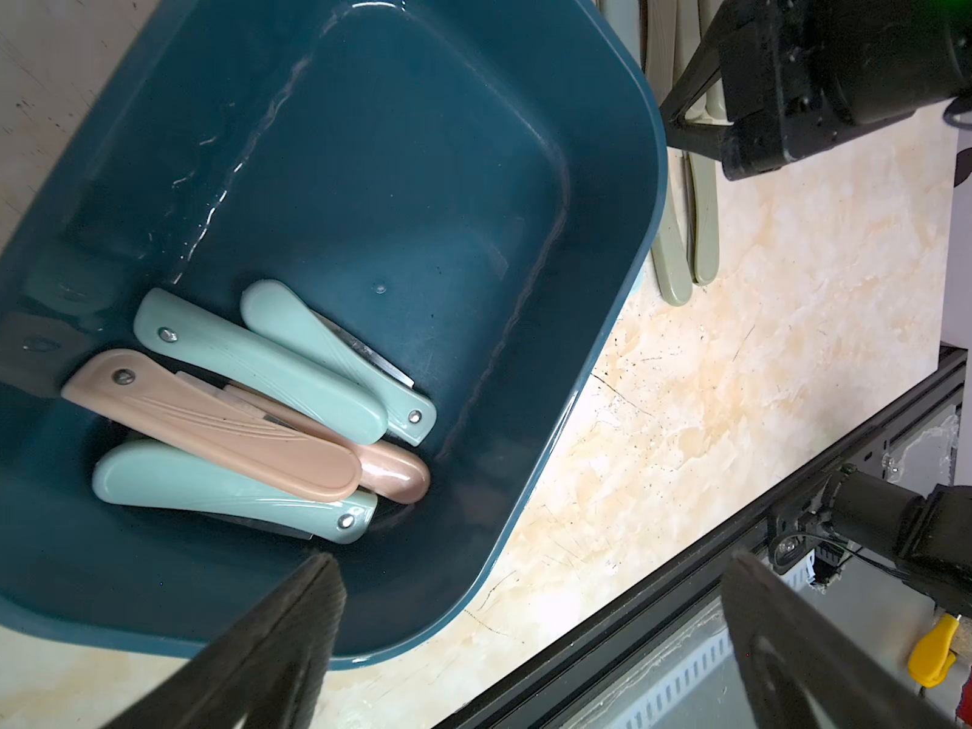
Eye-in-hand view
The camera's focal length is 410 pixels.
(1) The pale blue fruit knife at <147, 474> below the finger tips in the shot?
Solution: No.
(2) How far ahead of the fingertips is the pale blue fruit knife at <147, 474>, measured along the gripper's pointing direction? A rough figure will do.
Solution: Looks like 5 cm.
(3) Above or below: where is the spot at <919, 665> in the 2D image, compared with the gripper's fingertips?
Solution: In the 2D image, the spot at <919, 665> is below the gripper's fingertips.
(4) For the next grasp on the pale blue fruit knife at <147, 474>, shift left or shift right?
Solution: Left for the pale blue fruit knife at <147, 474>.
